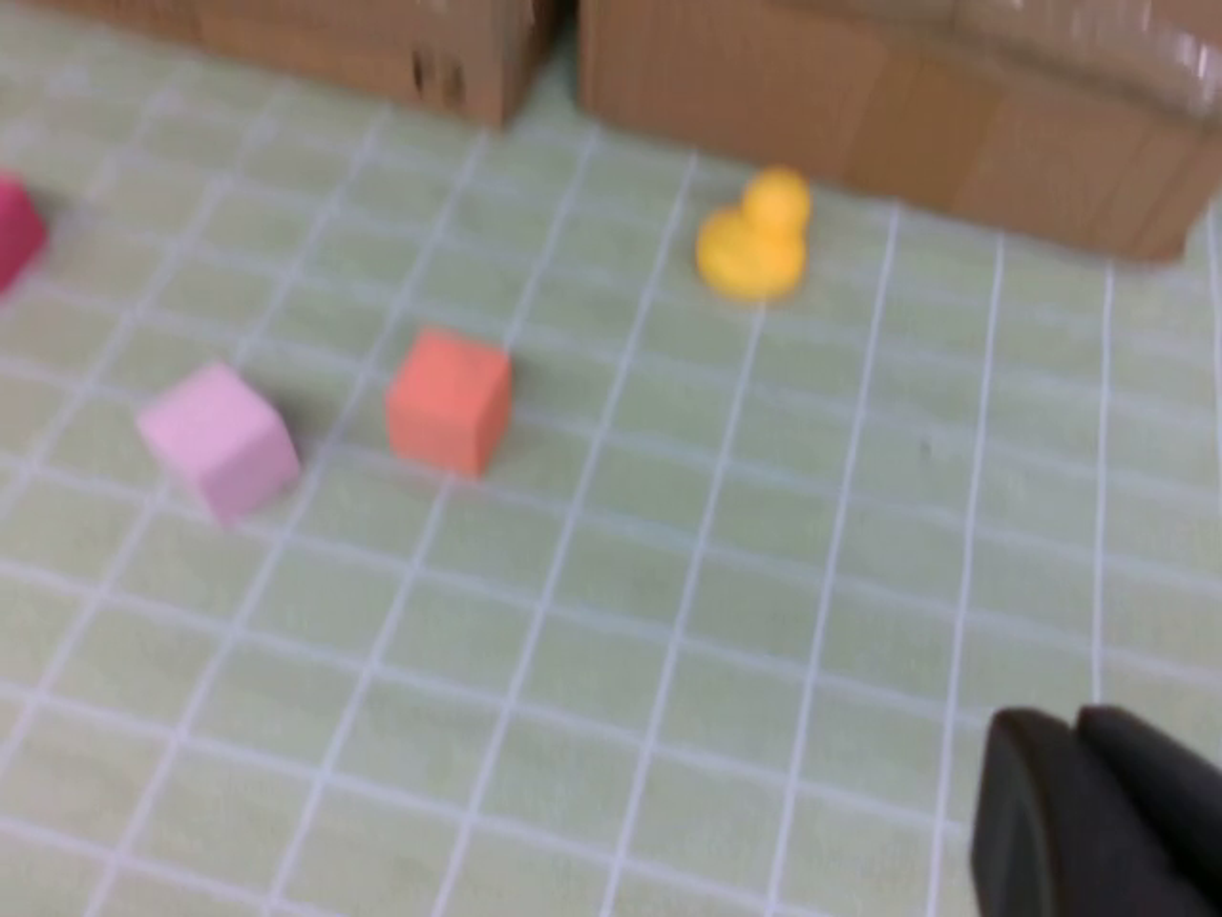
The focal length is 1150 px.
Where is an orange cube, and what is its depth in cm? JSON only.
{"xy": [451, 402], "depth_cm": 40.7}
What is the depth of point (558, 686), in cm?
38.8
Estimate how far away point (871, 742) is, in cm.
38.6
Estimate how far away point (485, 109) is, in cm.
52.6
